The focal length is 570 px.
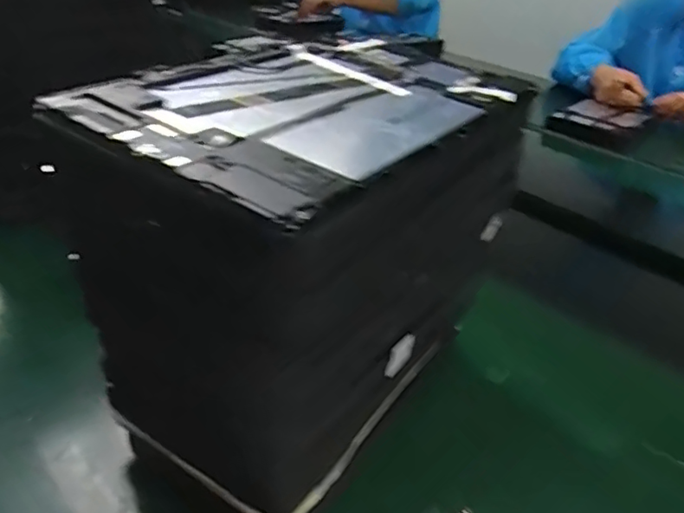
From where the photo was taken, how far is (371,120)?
28.1cm

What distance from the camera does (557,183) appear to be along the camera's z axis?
1369 millimetres

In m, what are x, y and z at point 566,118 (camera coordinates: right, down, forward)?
(0.441, -0.271, 1.109)

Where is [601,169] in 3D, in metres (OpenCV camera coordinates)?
(0.602, -0.202, 1.312)

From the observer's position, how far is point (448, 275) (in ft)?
1.20

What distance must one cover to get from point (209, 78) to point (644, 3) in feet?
4.32

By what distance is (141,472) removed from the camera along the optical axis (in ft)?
1.30

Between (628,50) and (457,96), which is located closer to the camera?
(457,96)

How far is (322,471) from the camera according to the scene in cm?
32.7

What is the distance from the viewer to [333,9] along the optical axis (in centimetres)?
171.1

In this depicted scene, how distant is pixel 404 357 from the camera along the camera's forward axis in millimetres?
347

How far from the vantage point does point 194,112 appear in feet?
0.85

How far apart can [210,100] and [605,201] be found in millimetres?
1272

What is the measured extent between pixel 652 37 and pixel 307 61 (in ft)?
4.07

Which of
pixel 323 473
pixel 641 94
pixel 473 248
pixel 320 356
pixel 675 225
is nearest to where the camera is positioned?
pixel 320 356

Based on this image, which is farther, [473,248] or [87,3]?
[87,3]

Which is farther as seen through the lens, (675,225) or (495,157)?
(675,225)

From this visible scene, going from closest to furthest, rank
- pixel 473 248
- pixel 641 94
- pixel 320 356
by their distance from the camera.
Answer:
pixel 320 356, pixel 473 248, pixel 641 94

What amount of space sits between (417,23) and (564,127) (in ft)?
2.85

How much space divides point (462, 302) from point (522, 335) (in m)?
0.22

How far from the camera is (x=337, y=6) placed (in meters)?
1.72

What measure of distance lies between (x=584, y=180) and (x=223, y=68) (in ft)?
3.98

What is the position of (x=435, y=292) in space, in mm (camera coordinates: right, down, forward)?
(59, 23, 356)
